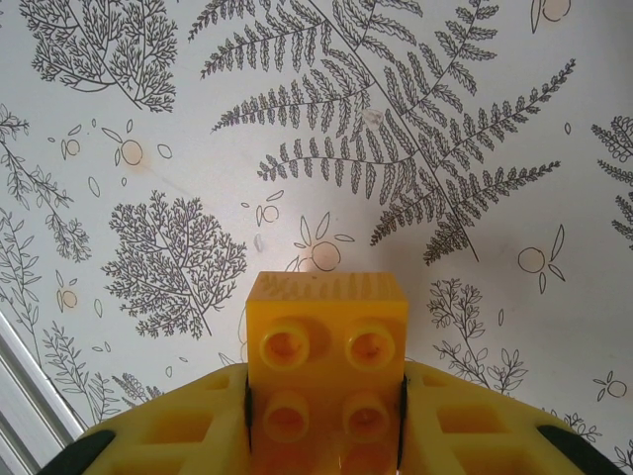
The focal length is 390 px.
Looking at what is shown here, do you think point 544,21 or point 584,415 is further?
point 584,415

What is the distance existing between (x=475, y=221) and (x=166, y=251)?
0.369 ft

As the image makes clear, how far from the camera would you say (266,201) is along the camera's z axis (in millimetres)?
136

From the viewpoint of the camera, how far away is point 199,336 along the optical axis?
155 mm

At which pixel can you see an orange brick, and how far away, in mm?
[326, 327], 81 mm

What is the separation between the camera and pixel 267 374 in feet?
0.27

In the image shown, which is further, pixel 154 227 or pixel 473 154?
pixel 154 227

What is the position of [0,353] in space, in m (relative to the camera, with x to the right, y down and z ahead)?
(-0.150, 0.055, 0.180)

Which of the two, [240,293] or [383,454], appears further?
[240,293]

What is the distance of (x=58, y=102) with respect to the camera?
5.69 inches

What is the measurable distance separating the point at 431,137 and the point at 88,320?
0.514 ft

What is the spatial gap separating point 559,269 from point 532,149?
39mm

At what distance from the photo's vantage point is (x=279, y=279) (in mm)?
93

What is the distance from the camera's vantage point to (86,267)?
159 mm

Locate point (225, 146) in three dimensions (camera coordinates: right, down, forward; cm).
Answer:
(-3.3, -3.2, 13.5)

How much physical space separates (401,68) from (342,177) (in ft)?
0.12

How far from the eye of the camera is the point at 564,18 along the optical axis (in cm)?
10.7

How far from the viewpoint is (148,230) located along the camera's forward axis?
0.15 meters
